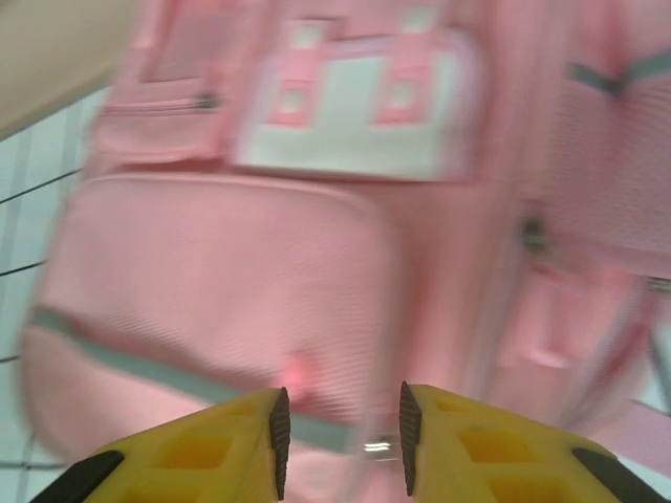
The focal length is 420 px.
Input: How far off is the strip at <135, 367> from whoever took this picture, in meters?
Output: About 0.193m.
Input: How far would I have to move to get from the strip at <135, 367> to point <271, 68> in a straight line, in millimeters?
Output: Around 163mm.
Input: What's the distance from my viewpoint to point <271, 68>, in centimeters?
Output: I'd say 21.6cm.
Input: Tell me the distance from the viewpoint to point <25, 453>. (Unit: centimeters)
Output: I'd estimate 38.6cm.
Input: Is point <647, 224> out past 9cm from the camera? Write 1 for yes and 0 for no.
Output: 1
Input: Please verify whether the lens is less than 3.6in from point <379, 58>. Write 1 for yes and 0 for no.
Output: 0
